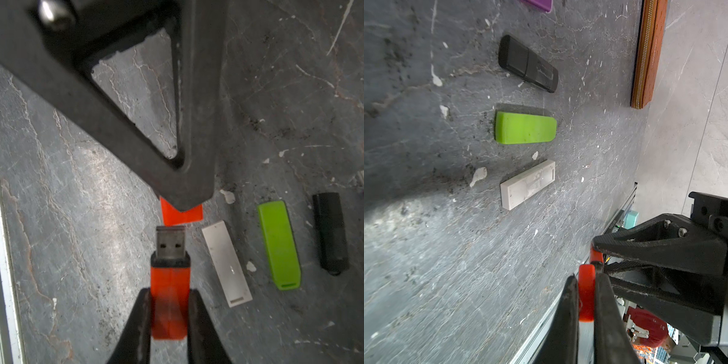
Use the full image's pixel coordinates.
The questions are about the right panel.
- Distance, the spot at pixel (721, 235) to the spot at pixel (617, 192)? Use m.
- Approximately 0.36 metres
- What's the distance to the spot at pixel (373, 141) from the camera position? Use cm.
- Approximately 9 centimetres
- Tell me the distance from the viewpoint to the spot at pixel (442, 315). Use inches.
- Approximately 5 inches
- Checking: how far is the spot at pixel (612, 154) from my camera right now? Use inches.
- Approximately 14 inches
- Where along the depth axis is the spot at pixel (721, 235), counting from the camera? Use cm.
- Approximately 11 centimetres
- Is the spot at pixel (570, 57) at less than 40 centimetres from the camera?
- Yes
